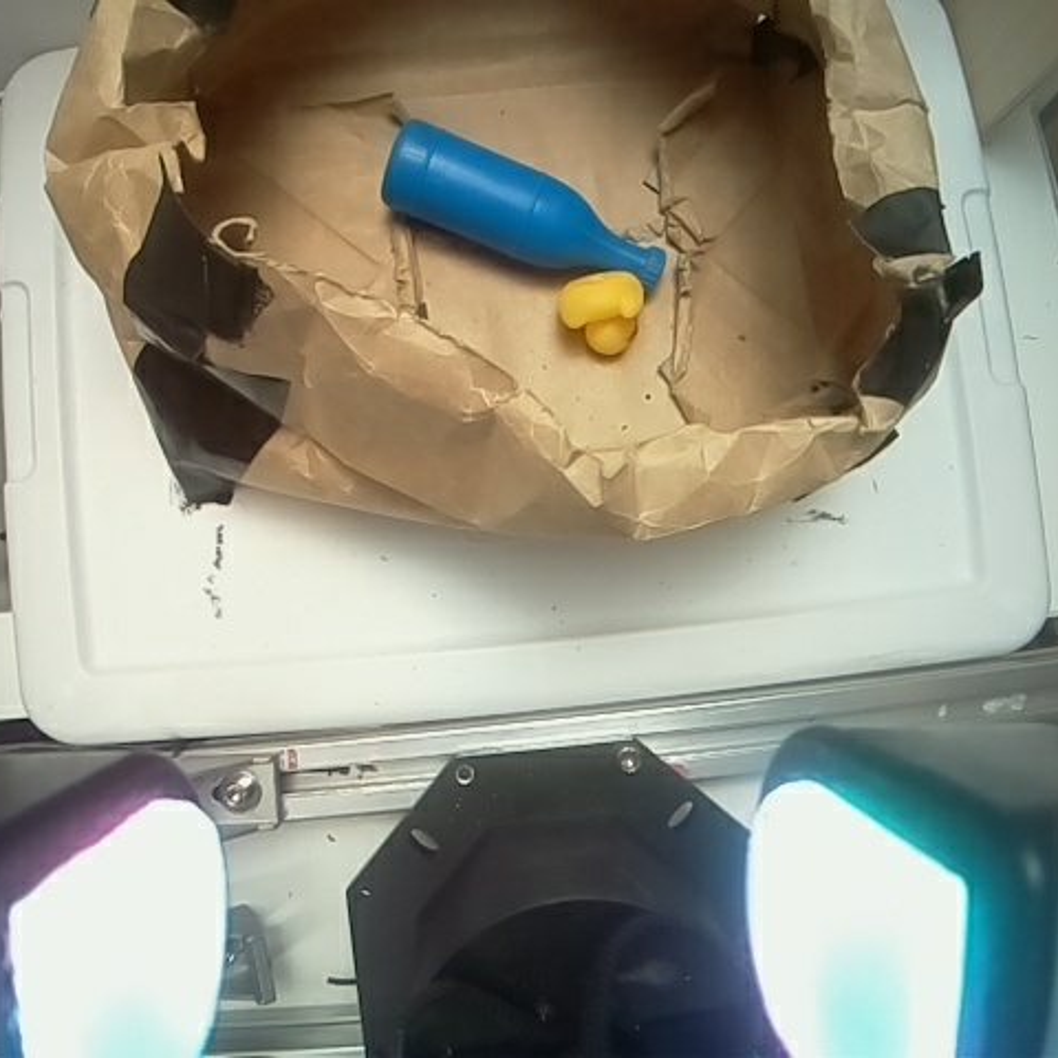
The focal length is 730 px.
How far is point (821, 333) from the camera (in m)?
0.28
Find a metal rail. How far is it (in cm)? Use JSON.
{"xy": [719, 737], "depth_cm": 27.8}
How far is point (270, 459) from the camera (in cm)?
24.2
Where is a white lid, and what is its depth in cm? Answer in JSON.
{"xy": [455, 616], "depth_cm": 28.0}
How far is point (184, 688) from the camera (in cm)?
27.8
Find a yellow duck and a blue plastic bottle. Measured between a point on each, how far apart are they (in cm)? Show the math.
Yellow duck: at (600, 309), depth ≈ 27.1 cm
Blue plastic bottle: at (508, 206), depth ≈ 26.7 cm
Offset in the image plane ≈ 5.1 cm
Depth offset = 27.1 − 26.7 = 0.4 cm
Total distance = √(offset in the image plane² + depth offset²) = √(5.1² + 0.4²) = 5.1 cm
